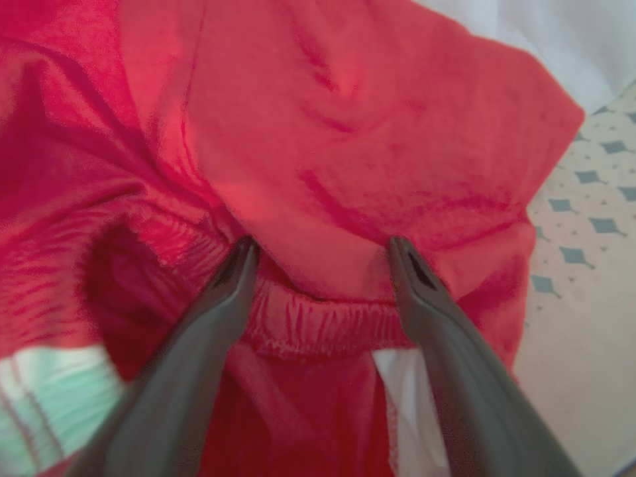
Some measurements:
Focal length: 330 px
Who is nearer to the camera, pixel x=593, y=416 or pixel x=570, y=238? Pixel x=593, y=416
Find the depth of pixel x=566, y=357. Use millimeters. Roughly 87 millimetres
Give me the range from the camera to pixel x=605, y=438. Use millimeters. Roughly 73 millimetres
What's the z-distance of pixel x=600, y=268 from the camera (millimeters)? Roughly 91 millimetres
